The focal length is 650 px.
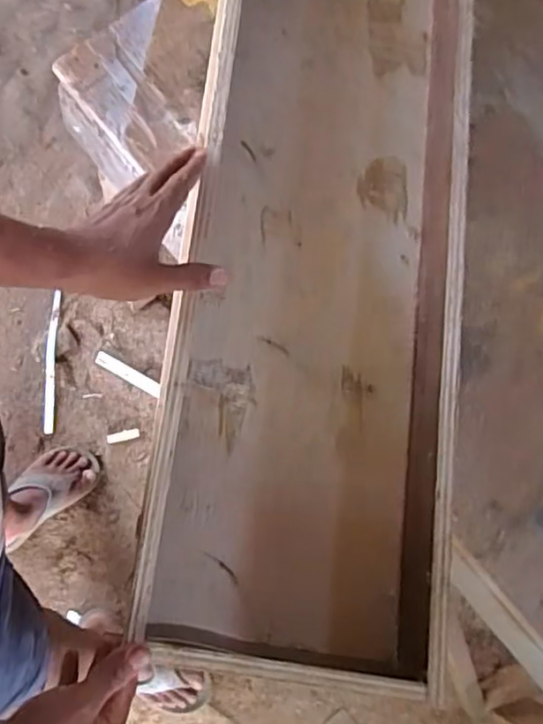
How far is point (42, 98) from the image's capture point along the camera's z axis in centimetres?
148.9

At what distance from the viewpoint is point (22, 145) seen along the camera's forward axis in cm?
149.0

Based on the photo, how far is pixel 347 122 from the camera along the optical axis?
0.737 m

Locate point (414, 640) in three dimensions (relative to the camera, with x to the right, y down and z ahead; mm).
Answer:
(113, 230, 581)

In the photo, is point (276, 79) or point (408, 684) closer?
point (408, 684)

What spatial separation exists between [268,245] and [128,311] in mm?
773

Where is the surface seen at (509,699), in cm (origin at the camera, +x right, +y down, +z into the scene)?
(39.0, 57.4, 122.7)

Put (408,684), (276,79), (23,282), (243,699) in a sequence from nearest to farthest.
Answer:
(23,282) → (408,684) → (276,79) → (243,699)

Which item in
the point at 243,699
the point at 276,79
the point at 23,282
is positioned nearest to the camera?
the point at 23,282

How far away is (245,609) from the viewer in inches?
23.97

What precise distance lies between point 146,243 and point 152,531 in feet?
0.785

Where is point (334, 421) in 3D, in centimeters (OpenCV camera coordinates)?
(5.6, 5.7, 66.6)

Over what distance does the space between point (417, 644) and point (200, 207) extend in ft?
1.373

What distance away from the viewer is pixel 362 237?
70.6 centimetres

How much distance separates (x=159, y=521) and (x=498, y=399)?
38.2 centimetres

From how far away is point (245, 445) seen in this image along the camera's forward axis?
25.20 inches

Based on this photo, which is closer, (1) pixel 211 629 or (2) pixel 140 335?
(1) pixel 211 629

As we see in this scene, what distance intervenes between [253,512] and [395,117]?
0.455 metres

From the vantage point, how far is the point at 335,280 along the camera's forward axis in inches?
27.29

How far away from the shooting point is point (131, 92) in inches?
27.78

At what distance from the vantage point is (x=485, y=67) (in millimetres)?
805

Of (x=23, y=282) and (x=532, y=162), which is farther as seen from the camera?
(x=532, y=162)

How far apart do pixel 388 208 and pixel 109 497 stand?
872 millimetres
